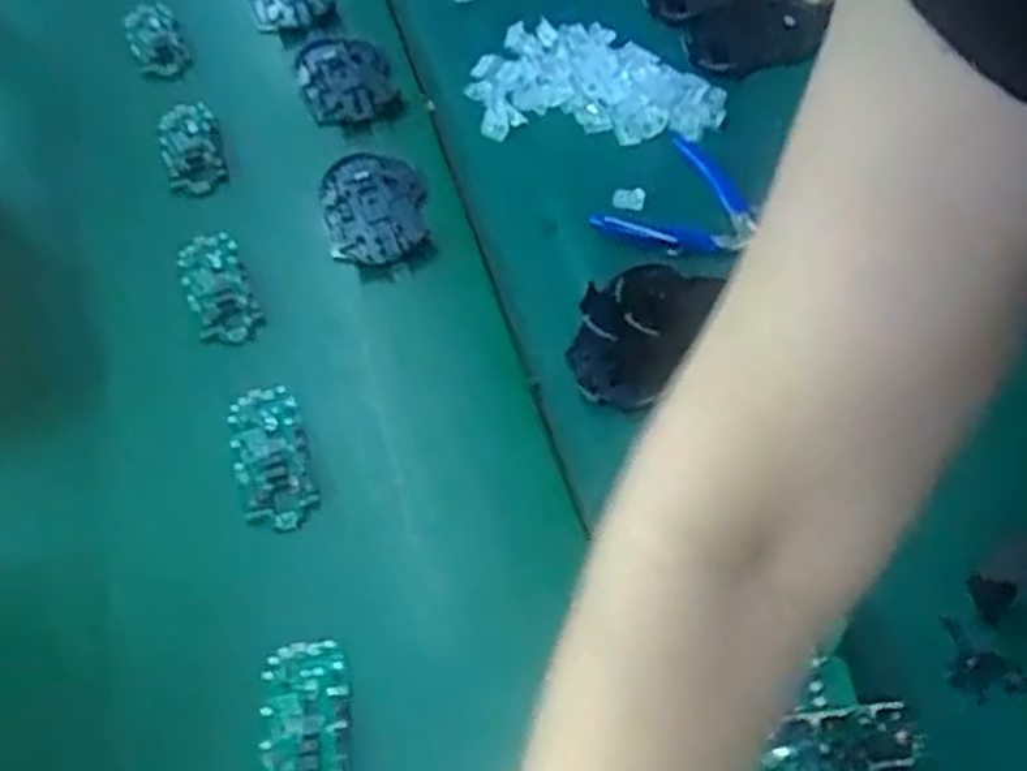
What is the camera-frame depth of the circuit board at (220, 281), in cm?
70.7
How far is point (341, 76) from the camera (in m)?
0.815
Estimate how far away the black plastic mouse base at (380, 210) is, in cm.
73.6
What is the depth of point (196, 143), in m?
0.789
